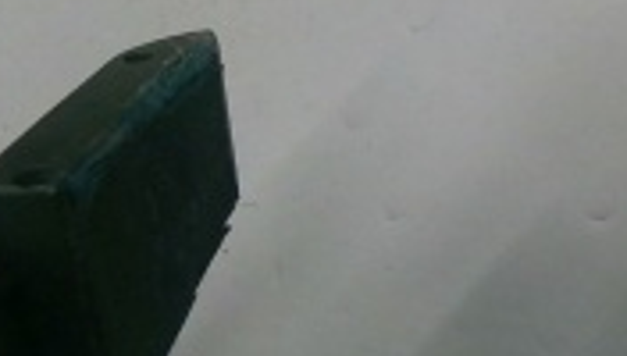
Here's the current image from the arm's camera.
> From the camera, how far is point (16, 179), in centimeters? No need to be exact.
around 8 centimeters
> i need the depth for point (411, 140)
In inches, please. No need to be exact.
around 6 inches
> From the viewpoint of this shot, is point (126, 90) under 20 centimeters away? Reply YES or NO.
YES
